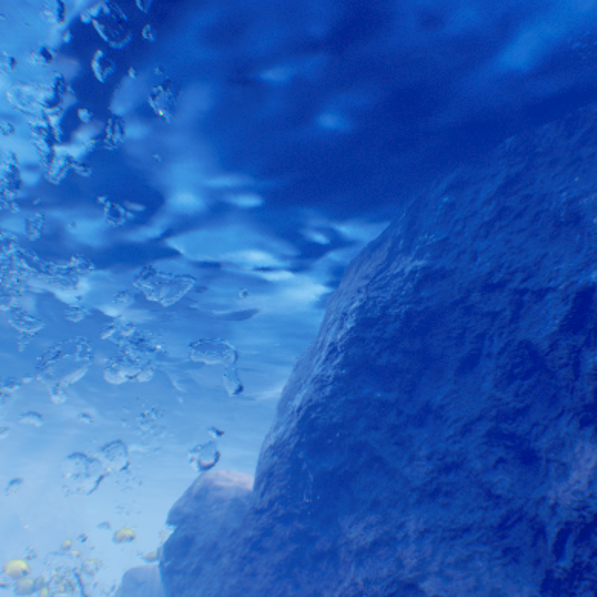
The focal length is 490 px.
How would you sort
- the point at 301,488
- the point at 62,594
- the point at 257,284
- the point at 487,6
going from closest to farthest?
the point at 487,6 < the point at 301,488 < the point at 257,284 < the point at 62,594

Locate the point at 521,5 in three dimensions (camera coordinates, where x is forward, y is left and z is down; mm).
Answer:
(6378, -2942, -3808)

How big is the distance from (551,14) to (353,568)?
29.5 ft

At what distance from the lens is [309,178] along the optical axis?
30.9ft

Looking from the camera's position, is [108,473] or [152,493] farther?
[152,493]

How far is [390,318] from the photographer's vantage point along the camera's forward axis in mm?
8988

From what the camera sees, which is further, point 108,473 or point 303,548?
point 108,473

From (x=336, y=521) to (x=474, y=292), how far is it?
4987 millimetres

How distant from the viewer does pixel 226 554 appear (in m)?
10.5

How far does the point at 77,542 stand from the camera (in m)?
37.8

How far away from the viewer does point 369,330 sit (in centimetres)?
931

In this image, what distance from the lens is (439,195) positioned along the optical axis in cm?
898

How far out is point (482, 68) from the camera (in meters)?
7.18

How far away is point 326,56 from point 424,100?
5.48 ft

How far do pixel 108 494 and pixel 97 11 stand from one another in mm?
47048

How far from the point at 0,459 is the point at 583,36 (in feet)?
120

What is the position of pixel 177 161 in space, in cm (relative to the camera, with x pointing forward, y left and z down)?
(930, 206, -237)

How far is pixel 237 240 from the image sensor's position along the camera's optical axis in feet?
36.8

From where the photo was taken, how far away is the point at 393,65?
23.9 feet

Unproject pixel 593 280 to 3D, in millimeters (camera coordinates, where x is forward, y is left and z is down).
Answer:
(6470, -4176, -256)

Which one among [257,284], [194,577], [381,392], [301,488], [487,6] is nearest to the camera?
[487,6]

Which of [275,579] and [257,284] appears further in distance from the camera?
[257,284]

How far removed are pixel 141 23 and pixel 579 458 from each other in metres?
8.33
